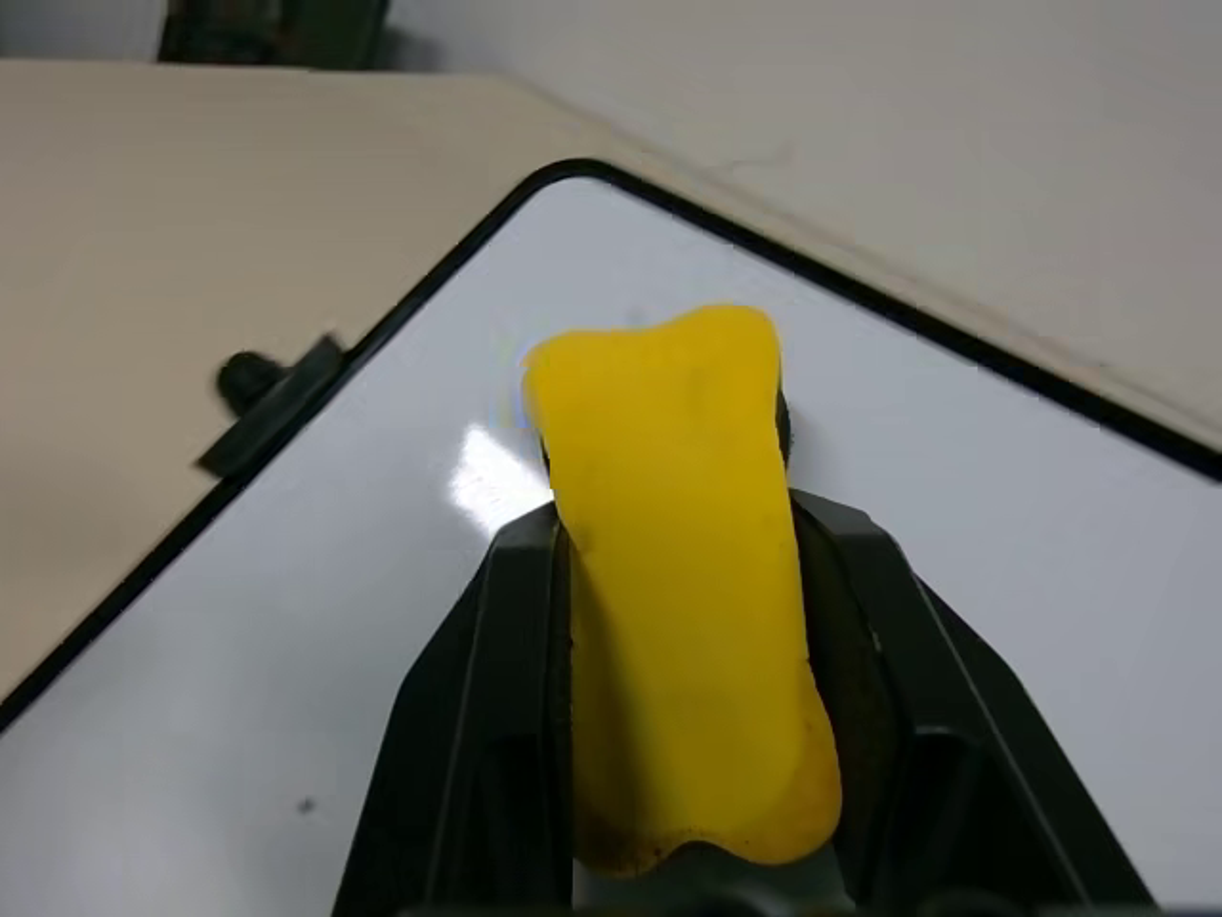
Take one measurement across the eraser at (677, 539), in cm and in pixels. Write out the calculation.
Actual span: about 6.4 cm
Opposite edges: (652, 326), (713, 842)
Span in the image = sqrt((713 - 652)^2 + (842 - 326)^2) = 520 px
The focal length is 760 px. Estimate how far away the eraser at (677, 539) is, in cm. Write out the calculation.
Depth = focal length * actual span / span in the image = 760 * 6.4 / 520 = 9.4 cm
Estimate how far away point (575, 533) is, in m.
0.091
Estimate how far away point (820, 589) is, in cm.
8.4
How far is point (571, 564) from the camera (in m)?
0.090
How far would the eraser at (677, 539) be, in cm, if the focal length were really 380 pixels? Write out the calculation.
Depth = focal length * actual span / span in the image = 380 * 6.4 / 520 = 4.7 cm
